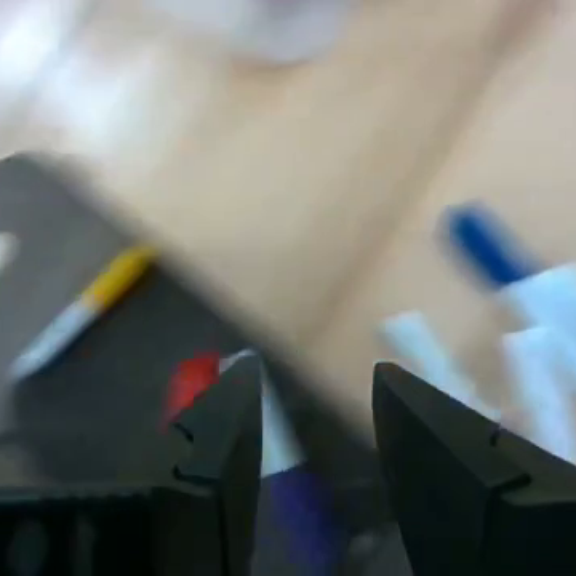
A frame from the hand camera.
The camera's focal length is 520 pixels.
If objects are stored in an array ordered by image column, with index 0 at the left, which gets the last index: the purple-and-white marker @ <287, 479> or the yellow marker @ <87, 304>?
The purple-and-white marker
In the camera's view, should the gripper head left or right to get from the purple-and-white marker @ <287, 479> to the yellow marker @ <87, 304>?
Left
